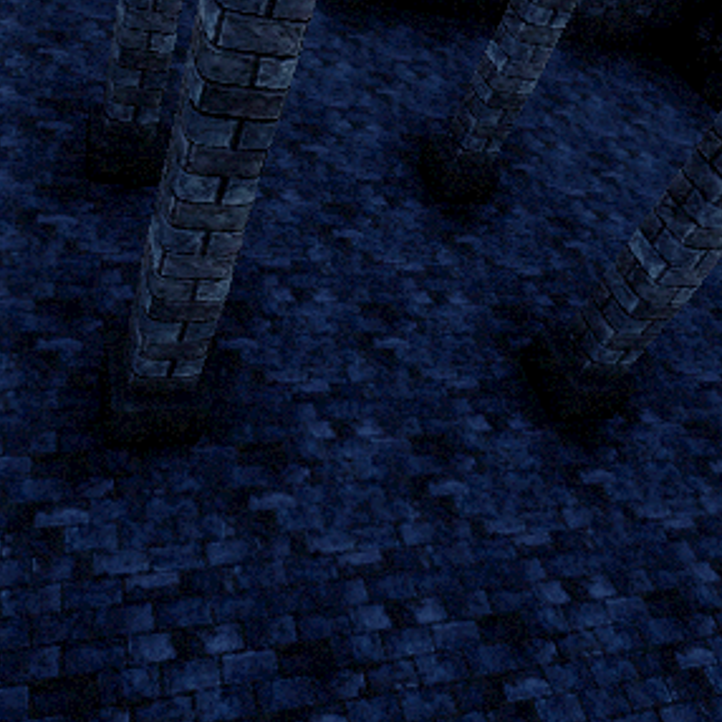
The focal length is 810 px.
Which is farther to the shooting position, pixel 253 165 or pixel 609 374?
pixel 609 374

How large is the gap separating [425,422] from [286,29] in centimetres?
419

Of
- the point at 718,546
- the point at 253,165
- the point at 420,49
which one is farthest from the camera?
the point at 420,49

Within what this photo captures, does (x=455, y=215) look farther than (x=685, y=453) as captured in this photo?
Yes

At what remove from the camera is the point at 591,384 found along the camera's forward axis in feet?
24.7

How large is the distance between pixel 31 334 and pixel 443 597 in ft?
12.3

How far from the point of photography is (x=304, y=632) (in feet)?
19.0

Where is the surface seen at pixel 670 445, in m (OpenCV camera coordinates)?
(2.88, 0.71, 8.13)

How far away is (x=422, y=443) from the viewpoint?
7126mm

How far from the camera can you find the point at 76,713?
501cm

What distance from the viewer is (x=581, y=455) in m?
7.66

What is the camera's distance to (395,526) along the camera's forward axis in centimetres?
653

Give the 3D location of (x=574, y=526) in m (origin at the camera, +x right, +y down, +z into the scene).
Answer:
(1.71, 1.26, 7.12)

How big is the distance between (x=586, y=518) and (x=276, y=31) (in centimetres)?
502

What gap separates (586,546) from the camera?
7.04 meters

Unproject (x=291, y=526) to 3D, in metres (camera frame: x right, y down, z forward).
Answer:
(-0.53, 1.14, 6.22)

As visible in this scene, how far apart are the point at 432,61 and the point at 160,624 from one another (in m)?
9.30

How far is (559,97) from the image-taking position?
12473 millimetres

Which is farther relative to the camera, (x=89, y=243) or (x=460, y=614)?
(x=89, y=243)

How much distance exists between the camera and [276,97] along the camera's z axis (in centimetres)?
410

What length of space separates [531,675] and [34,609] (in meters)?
3.36

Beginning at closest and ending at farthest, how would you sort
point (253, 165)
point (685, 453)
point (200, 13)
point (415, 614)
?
point (200, 13) → point (253, 165) → point (415, 614) → point (685, 453)

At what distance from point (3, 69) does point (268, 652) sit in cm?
677
